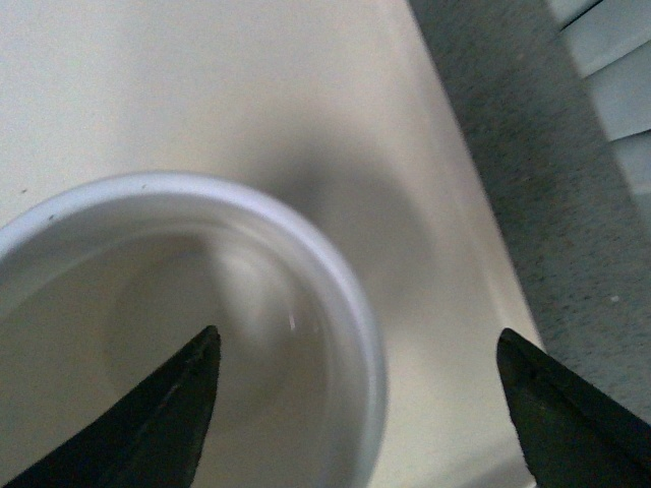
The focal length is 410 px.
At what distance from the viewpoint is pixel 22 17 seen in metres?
0.161

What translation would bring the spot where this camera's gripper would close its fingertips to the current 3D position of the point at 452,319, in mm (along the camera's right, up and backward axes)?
(51, -11, -89)

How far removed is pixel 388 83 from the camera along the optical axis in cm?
19.7

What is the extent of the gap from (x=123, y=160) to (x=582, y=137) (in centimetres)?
23.6

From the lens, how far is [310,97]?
7.35 inches

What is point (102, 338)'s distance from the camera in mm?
146

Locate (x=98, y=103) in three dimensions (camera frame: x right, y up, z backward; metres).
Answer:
(-0.093, 0.059, -0.164)

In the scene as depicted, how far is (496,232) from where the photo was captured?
0.659 ft

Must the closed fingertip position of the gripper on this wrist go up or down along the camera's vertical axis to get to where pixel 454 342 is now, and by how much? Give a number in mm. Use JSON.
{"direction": "down", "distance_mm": 21}

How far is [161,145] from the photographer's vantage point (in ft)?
0.549

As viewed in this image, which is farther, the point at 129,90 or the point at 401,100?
the point at 401,100

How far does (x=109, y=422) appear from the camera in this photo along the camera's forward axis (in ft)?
0.221

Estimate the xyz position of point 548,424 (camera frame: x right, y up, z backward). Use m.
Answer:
(0.045, -0.035, -0.080)

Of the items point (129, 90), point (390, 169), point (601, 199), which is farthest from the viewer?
point (601, 199)

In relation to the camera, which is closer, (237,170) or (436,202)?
(237,170)

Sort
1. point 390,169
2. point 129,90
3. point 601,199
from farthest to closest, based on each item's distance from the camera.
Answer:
point 601,199
point 390,169
point 129,90

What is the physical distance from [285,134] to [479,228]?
10.3 centimetres

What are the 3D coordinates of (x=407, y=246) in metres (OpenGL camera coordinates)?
(0.038, 0.001, -0.189)

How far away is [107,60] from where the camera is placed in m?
0.167

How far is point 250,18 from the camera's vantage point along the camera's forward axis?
18.5 centimetres

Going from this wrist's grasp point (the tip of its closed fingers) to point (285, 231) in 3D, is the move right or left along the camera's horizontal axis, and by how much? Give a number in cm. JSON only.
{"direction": "left", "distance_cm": 1.7}

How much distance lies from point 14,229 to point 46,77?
11.8cm

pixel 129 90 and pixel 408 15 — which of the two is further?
pixel 408 15

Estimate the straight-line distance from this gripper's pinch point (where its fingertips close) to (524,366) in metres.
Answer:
0.038

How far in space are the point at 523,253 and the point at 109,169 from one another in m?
0.196

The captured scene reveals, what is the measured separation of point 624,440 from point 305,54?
183 millimetres

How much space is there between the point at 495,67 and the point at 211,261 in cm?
18.0
